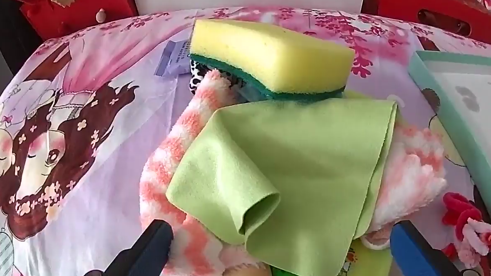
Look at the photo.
Input: Exchanging the pink-and-white fuzzy sock at (165,168) with the yellow sponge, does the pink-and-white fuzzy sock at (165,168) travel toward the image's left or right side?
A. left
B. right
Output: B
Input: If the pink-and-white fuzzy sock at (165,168) were knocked directly away from the yellow sponge, would it slide toward the left or right edge of the picture?
A. right
B. left
Output: B
